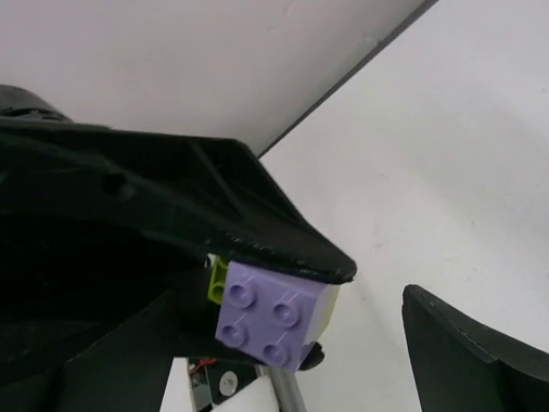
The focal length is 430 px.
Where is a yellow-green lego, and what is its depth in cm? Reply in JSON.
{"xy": [213, 288], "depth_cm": 17.4}
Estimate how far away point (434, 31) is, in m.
0.580
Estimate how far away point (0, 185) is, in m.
0.119
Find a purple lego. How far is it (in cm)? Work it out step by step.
Location: (273, 313)
Opposite edges: (222, 305), (321, 330)
Size in pixels = √((321 − 222)² + (330 − 305)²) = 102 px
Physical size ≈ 3.5 cm
Distance = focal length × physical size ÷ size in pixels = 430 × 3.5 ÷ 102 = 14.8 cm
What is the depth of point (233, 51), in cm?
64.6
